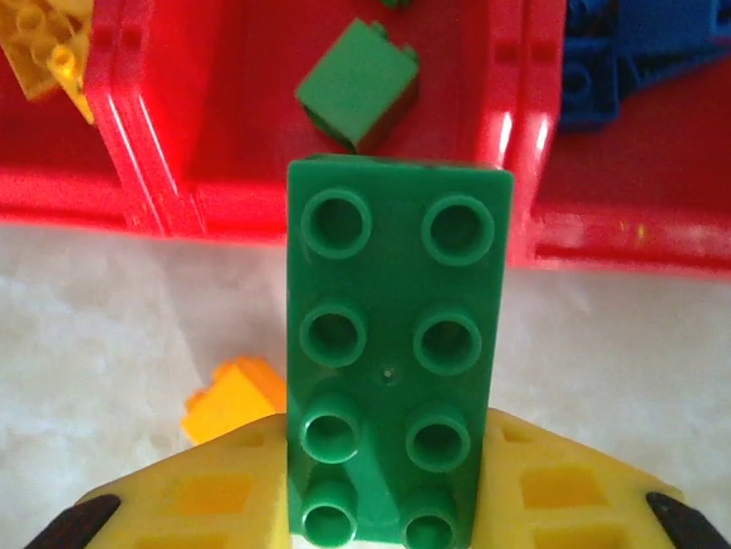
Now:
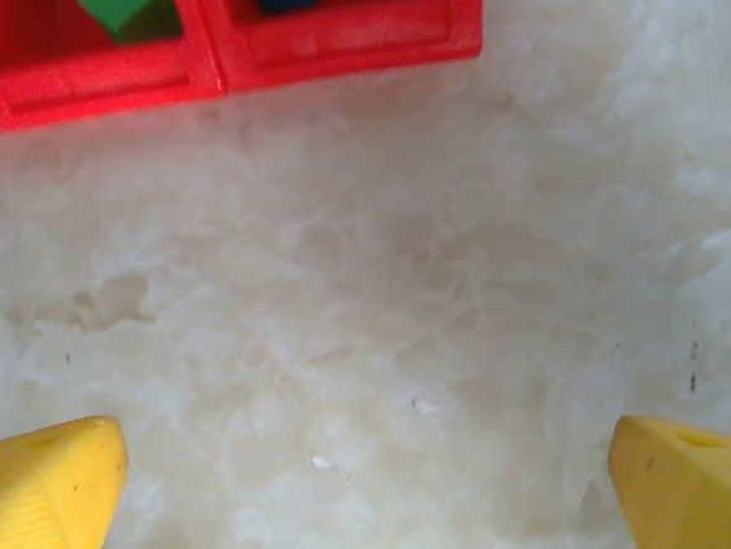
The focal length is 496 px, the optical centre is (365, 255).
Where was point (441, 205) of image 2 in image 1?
[685, 440]
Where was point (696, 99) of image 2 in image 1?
out of view
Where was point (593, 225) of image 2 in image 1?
out of view
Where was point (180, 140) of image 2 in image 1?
hidden
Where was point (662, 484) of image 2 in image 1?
on the gripper
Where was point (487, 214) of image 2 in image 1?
out of view
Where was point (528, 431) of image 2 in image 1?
out of view
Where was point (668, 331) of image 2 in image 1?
out of view
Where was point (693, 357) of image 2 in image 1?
out of view
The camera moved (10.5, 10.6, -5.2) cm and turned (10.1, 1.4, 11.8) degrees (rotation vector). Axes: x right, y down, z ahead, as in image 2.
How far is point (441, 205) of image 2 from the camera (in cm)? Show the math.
In image 1: (685, 440)
Lens distortion: small
Without the rotation = (685, 440) rotated by (-10.1, -1.4, -11.8) degrees = (732, 468)
Disparity in x = 732 - 441 = 291 px
Pixels from centre = 732 - 365 = 367 px
Depth = (focal length * move right - pixels from centre * move ahead) / disparity = (496 * 10.5 - 367 * (-5.2)) / 291 = (5208 - (-1908.4)) / 291 = 7116.4 / 291 = 24.5 cm
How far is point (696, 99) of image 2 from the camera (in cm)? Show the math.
In image 1: out of view, so can't triangulate
Depth ≈ 23.9 cm
